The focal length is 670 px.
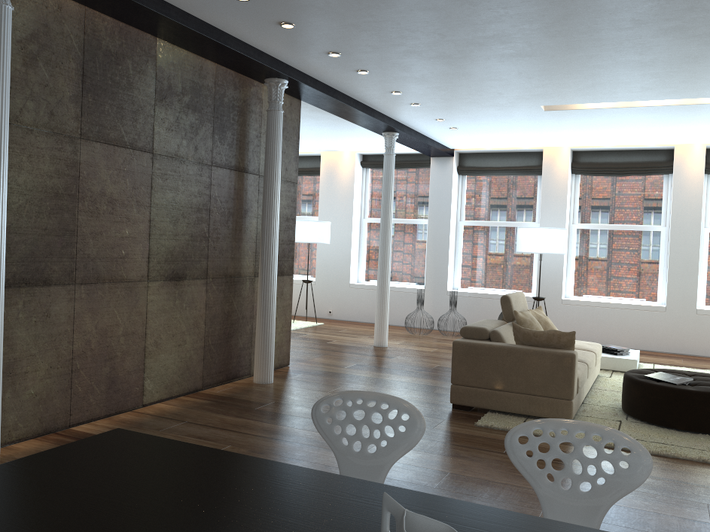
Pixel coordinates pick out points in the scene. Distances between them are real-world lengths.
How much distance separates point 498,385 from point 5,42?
14.0ft

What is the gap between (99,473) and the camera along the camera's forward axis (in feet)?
5.71

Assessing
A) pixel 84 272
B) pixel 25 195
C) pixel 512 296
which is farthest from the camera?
pixel 512 296

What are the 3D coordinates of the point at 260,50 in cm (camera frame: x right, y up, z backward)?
(-81, 186, -570)

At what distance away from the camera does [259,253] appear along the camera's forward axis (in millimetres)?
6660

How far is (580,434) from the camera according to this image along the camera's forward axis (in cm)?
503

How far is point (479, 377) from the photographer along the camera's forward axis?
5603 millimetres

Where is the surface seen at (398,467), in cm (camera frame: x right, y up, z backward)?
(27, -124, -414)

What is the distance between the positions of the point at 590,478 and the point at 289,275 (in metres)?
5.42

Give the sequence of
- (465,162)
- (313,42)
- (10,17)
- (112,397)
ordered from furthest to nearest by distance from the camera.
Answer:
(465,162), (313,42), (112,397), (10,17)

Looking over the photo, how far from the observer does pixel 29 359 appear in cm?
428

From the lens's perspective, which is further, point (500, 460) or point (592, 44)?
point (592, 44)

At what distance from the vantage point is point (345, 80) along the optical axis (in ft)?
21.7

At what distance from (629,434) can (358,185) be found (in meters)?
7.67

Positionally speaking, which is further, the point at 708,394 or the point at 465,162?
the point at 465,162

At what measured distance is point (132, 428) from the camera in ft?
15.4

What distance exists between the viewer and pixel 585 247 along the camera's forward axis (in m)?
10.5

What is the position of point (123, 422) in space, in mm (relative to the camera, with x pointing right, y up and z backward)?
(-1673, -1133, -4821)

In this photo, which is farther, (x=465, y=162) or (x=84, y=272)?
(x=465, y=162)

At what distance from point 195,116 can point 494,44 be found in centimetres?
253

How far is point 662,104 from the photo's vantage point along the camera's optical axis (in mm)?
7158

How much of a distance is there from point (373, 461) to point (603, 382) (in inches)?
217

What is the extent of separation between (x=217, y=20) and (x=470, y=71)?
94.1 inches
